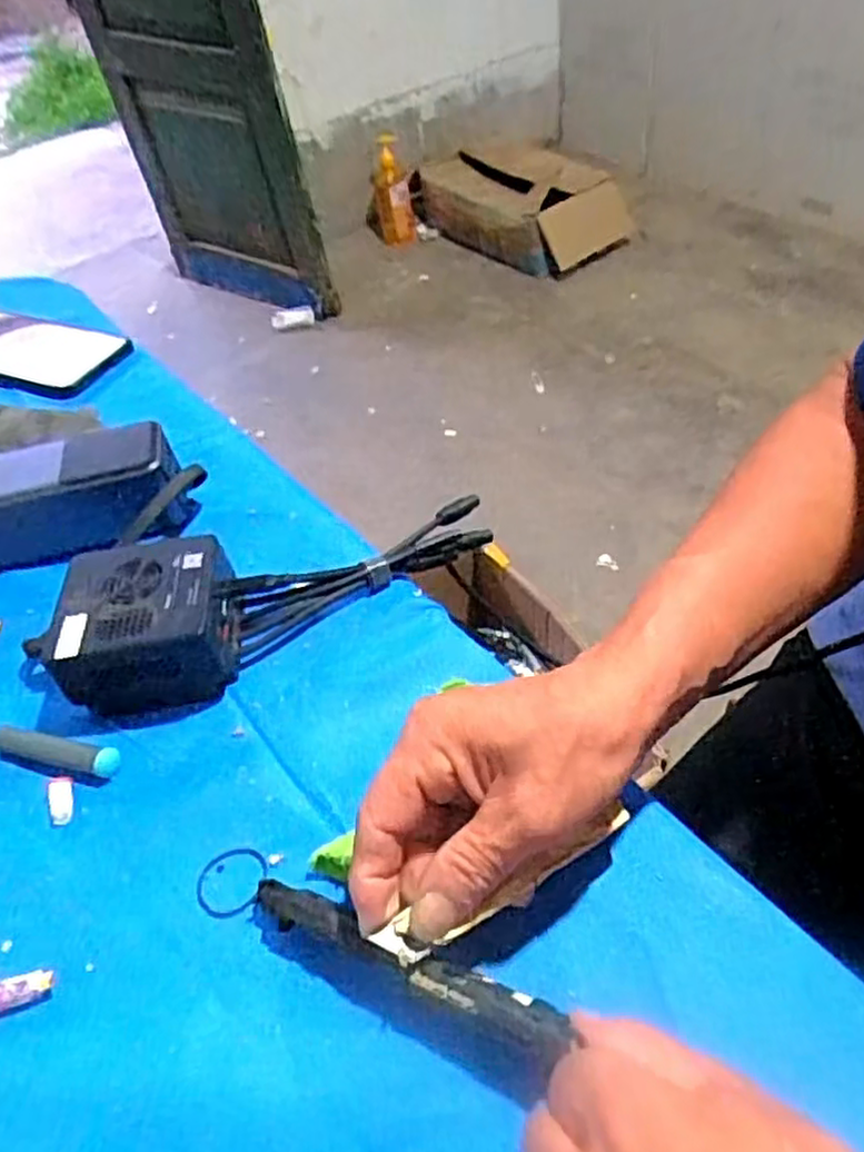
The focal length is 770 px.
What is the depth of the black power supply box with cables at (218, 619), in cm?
43.9
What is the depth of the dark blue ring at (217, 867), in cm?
33.3
